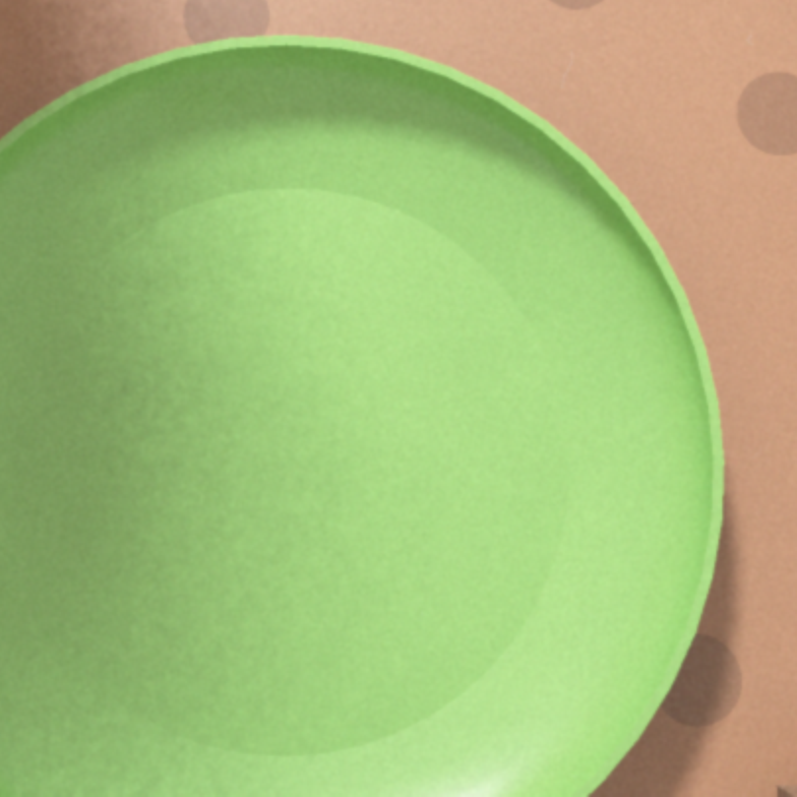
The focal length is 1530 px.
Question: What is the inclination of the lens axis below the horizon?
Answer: 85 deg

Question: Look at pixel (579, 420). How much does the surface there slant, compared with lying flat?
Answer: 16 deg

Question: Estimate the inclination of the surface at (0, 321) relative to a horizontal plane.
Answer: 18 deg

